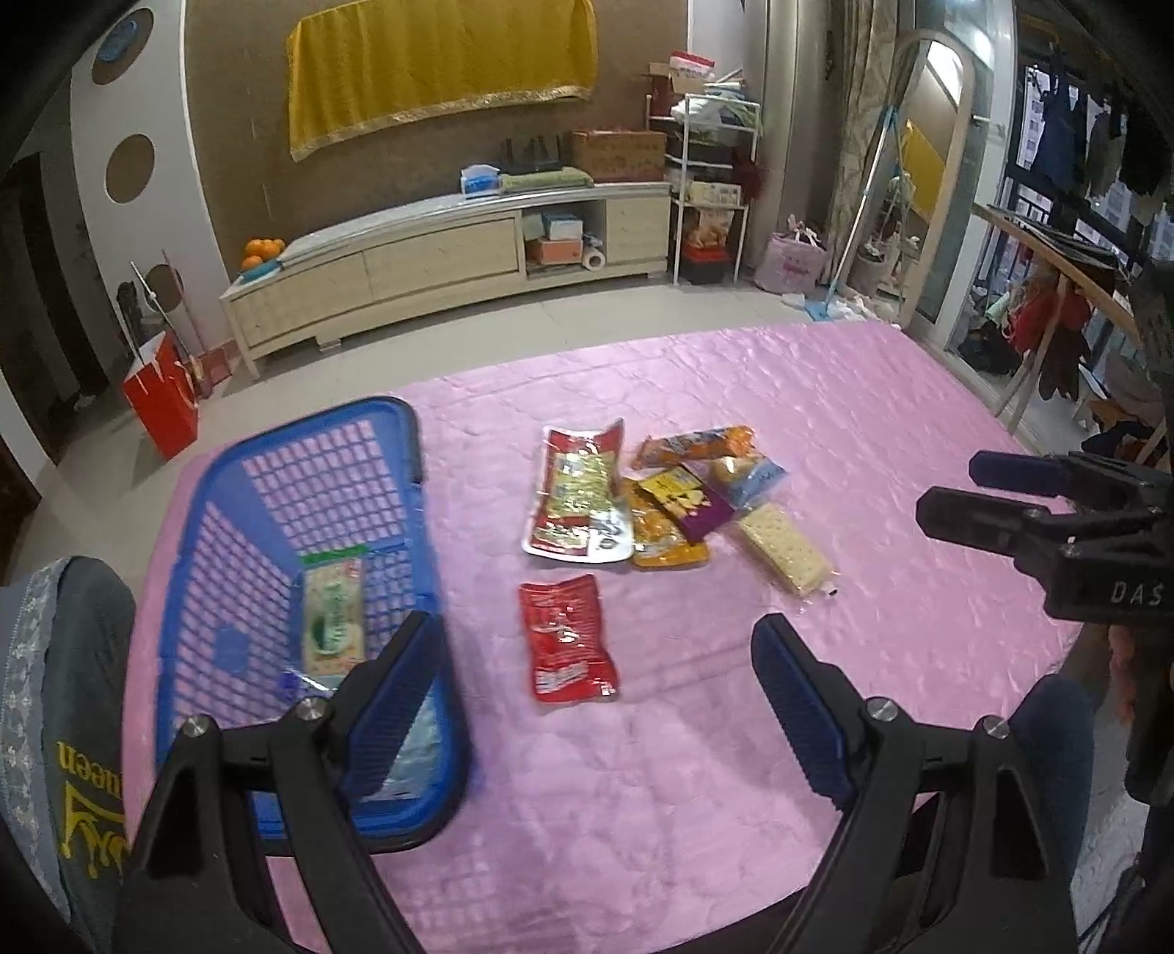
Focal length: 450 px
When pixel columns are numbered from the left, which object has the smaller column index, the green-labelled packet at 332,614 or the small red packet at 564,638?
the green-labelled packet
Suppose each object is pasted where the other one was. Is the green-labelled packet at 332,614 now to the left or right of the small red packet at 564,638?
right
